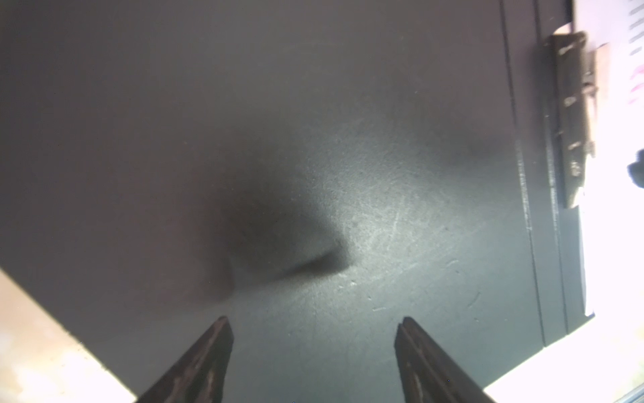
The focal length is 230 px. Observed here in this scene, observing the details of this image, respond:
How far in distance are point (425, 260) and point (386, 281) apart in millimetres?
25

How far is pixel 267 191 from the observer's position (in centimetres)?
10.0

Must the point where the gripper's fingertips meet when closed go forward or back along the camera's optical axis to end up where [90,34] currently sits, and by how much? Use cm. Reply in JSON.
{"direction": "back", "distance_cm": 1.8}

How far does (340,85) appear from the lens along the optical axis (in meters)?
0.096

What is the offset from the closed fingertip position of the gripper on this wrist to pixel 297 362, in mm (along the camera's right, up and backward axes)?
(-9, -33, -32)

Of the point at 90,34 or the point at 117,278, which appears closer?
the point at 90,34

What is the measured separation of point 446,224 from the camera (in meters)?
0.125

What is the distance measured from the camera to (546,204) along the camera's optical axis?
13.7 centimetres

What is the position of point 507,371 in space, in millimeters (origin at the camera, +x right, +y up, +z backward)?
(146, -119, -170)

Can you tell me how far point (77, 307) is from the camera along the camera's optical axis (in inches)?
3.75

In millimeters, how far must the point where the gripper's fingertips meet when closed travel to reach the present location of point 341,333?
42

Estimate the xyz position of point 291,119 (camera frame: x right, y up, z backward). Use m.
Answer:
(-0.010, 0.033, -0.095)

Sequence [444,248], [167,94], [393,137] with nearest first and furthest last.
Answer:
[167,94] → [393,137] → [444,248]

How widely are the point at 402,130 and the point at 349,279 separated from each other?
75mm

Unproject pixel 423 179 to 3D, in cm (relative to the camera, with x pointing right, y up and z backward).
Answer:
(5.6, 1.0, -11.5)

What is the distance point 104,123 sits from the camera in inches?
3.24

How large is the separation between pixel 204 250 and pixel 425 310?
13.0 centimetres

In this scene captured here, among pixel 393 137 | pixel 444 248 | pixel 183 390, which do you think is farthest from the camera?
pixel 444 248

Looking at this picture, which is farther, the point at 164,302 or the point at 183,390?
the point at 164,302

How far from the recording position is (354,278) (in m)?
0.121

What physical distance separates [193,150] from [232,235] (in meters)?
0.037

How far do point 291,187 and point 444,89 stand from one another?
0.278ft

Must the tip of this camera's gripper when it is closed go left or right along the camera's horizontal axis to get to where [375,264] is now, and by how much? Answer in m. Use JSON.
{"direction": "right", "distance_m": 0.034}

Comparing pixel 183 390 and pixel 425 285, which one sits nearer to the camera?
pixel 183 390

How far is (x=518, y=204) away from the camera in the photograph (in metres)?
0.133

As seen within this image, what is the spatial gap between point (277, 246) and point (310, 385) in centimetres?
8.6

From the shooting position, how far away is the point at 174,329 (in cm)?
10.7
